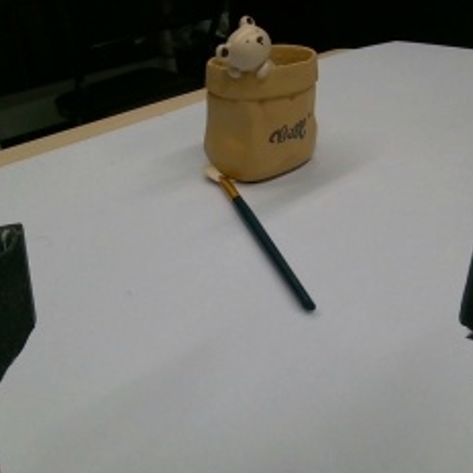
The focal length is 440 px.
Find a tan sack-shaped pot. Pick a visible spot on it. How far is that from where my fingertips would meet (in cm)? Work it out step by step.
Where the fingertips would meet: pixel (254, 268), depth: about 11.4 cm
Tan sack-shaped pot: pixel (261, 125), depth: about 29.3 cm
Forward = object depth - fingertip depth = 29.3 - 11.4 = 17.9 cm
Right of the fingertips: about 2.1 cm
Down from the fingertips: about -8.2 cm
Straight-line distance = sqrt(forward^2 + right^2 + down^2) = sqrt(17.9^2 + 2.1^2 + (-8.2)^2) = 19.8 cm
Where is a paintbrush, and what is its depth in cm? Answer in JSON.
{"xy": [211, 172], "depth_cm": 32.4}
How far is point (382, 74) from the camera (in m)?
0.504
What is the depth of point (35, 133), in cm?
165.3
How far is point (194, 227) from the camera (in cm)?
27.8
